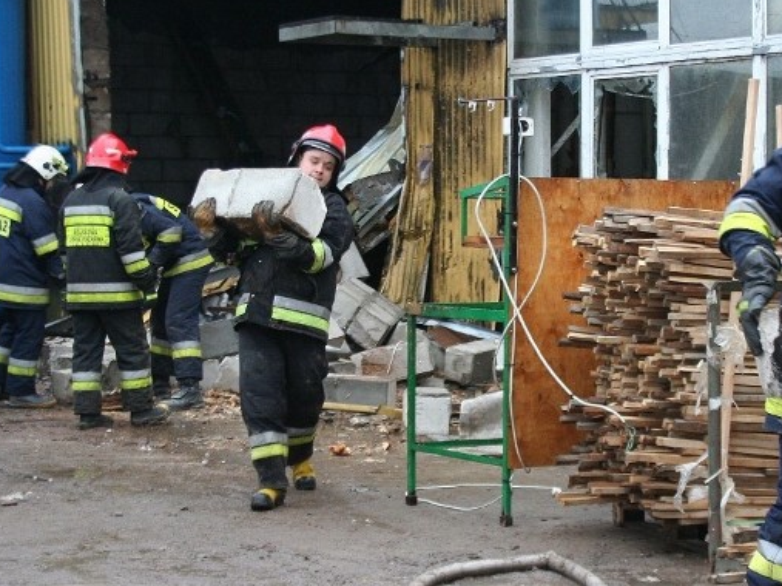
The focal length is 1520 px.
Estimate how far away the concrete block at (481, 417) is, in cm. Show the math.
Opposite edges: (489, 390), (489, 438)
Actual size: about 32.8 cm
Apparent size = 438 - 390 = 48 px
Depth = focal length * actual size / apparent size = 1520 * 32.8 / 48 = 1038.7 cm
